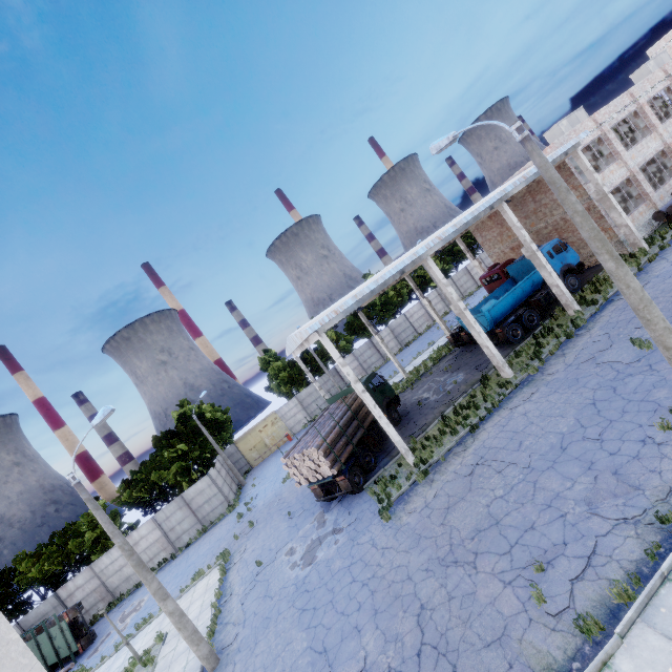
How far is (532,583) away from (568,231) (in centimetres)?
2542

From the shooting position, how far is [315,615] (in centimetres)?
1152

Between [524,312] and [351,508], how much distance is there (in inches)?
624

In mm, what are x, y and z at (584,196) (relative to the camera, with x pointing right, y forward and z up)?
(16744, 22656, 9381)

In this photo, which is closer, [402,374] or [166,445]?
[402,374]

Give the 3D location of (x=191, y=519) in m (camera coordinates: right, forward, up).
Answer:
(-12.70, 29.56, -16.12)

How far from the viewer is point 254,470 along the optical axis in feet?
123

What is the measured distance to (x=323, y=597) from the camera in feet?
39.5

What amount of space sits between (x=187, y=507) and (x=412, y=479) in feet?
78.2

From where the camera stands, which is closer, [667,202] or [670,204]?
[670,204]

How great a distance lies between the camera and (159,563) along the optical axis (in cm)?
2791

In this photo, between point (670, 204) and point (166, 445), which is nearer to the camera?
point (670, 204)

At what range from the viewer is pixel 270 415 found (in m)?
40.2

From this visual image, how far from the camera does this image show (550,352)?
1692 cm

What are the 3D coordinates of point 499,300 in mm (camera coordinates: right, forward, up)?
(10235, 21062, 2205)

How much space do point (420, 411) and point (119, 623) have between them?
25095 millimetres

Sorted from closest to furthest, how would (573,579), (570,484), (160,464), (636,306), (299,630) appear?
(573,579) < (636,306) < (570,484) < (299,630) < (160,464)

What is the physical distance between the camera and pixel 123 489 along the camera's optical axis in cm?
3162

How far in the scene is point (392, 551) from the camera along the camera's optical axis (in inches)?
467

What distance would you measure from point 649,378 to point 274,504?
22.1 meters

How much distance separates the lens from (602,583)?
6992 mm

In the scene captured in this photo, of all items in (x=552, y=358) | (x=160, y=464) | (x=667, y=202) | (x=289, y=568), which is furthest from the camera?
(x=160, y=464)

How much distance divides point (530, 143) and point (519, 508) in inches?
392
